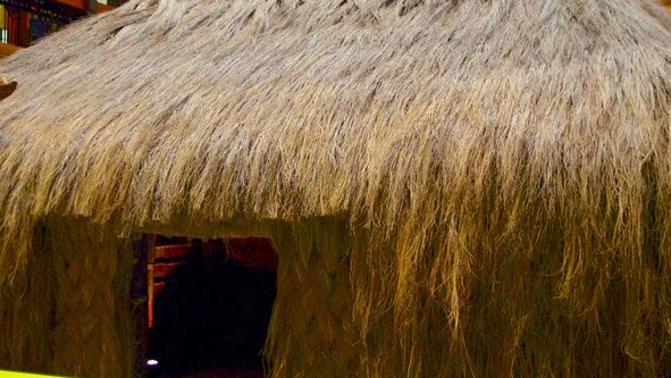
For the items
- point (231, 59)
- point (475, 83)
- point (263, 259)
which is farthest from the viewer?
point (263, 259)

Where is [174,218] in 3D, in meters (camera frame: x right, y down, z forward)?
(-0.68, 0.12, 3.39)

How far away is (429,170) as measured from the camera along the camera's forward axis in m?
3.09

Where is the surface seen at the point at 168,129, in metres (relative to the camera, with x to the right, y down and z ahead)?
(-0.76, -0.27, 3.69)

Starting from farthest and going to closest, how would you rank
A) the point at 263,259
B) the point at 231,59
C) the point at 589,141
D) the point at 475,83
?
the point at 263,259 > the point at 231,59 > the point at 475,83 > the point at 589,141

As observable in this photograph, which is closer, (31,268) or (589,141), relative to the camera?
(589,141)

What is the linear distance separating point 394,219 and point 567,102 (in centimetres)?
83

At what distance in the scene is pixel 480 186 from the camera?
2989mm

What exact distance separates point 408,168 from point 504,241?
1.49ft

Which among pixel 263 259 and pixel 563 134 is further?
pixel 263 259

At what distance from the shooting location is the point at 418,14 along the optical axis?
14.7 feet

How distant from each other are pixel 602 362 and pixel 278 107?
171cm

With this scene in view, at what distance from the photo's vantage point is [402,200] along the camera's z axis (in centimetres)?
307

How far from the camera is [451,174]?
10.0ft

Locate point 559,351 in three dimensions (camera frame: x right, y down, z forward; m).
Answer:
(0.79, 0.57, 2.90)

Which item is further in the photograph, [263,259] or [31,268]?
[263,259]

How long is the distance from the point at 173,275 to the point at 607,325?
3889mm

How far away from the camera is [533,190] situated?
2936mm

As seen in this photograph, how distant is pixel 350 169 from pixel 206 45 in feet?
6.05

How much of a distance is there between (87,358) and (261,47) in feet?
6.25

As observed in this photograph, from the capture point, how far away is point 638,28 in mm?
3795

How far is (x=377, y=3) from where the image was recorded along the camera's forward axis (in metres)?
4.71

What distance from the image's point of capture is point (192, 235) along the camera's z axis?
3491 millimetres
